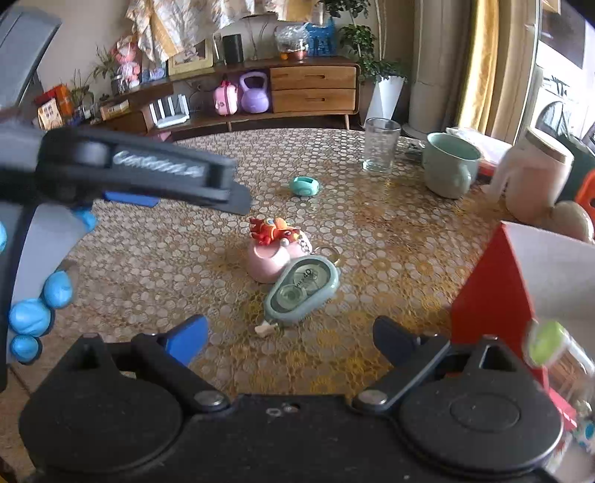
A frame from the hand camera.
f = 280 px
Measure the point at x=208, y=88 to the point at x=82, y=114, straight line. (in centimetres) ~106.8 cm
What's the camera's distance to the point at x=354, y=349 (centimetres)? ~22.2 cm
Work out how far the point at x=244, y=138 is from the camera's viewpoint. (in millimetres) ~524 mm
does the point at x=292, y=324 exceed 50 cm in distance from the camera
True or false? False
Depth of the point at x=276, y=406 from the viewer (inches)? ~2.2 in
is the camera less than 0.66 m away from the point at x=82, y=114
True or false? False
